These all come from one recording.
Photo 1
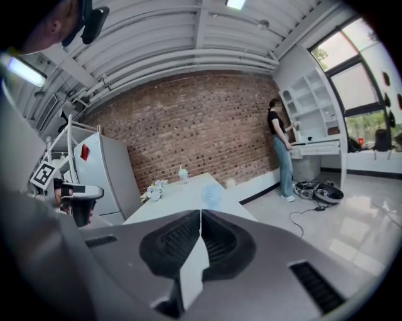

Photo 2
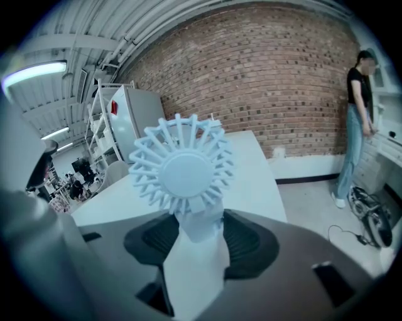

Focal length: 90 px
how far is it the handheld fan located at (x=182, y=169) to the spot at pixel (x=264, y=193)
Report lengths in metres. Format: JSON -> {"answer_m": 0.16}
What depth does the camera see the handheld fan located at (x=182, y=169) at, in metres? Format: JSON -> {"answer_m": 0.07}
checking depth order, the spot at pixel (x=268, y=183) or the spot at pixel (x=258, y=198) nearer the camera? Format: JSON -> {"answer": "spot at pixel (x=258, y=198)"}
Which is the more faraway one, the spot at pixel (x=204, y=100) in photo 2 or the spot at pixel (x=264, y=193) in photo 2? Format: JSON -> {"answer": "spot at pixel (x=204, y=100) in photo 2"}
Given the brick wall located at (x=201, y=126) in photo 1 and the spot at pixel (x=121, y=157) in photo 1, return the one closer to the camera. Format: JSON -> {"answer": "spot at pixel (x=121, y=157) in photo 1"}
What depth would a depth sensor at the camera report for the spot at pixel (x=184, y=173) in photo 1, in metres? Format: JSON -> {"answer_m": 0.97}
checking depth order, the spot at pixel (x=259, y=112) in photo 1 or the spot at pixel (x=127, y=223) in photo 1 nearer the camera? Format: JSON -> {"answer": "spot at pixel (x=127, y=223) in photo 1"}
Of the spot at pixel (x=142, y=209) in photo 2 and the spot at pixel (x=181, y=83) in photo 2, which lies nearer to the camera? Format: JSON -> {"answer": "spot at pixel (x=142, y=209) in photo 2"}
